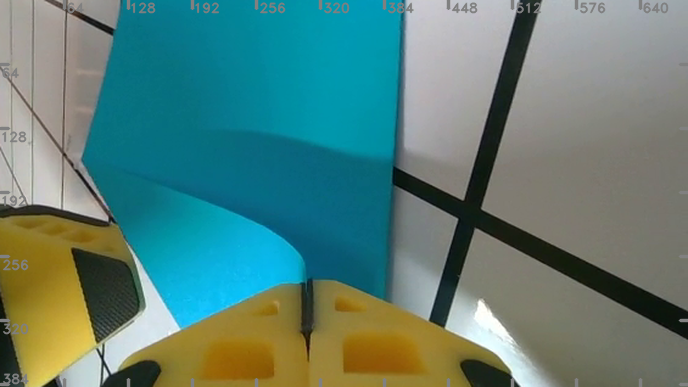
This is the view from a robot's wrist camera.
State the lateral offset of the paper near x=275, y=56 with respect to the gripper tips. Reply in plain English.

Lining my fingers up with the paper near x=275, y=56 takes a sideways move of 8 mm left.

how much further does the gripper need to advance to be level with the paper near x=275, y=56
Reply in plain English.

In the pointing direction, the distance still to close between the jaws and the paper near x=275, y=56 is 61 mm.

